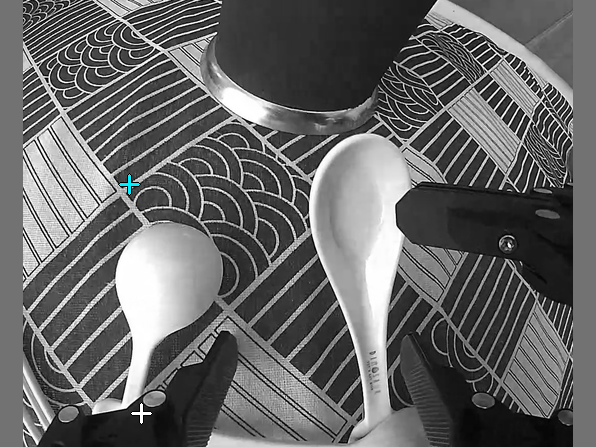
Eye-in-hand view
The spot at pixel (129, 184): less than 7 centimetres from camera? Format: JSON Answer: {"result": false}
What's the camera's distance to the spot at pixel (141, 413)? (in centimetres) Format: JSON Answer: {"result_cm": 6.5}
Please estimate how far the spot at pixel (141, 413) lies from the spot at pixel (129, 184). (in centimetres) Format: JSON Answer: {"result_cm": 10.5}
